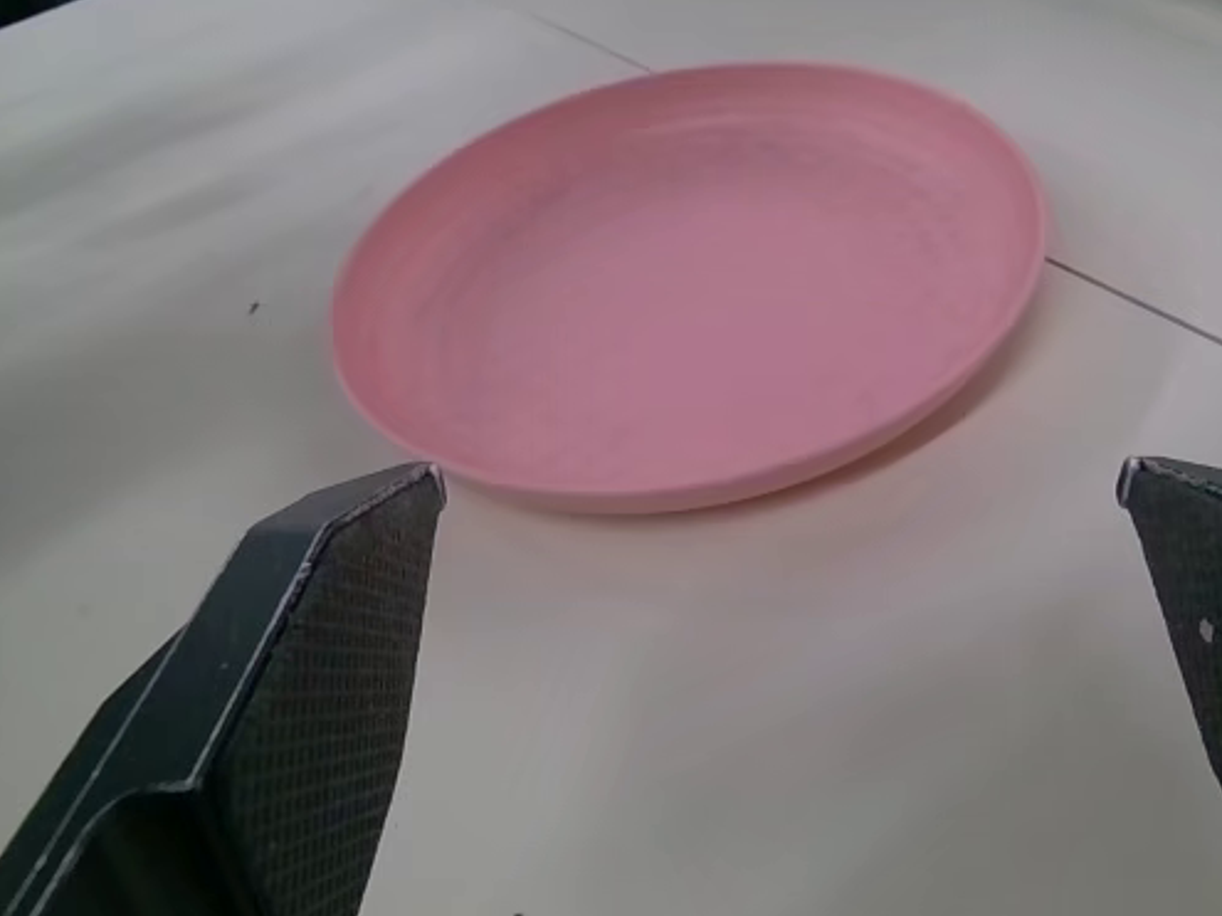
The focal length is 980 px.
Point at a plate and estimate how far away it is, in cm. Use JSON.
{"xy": [680, 290], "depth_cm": 28.8}
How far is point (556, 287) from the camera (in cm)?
30.1
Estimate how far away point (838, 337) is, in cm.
26.1
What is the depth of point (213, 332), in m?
0.33
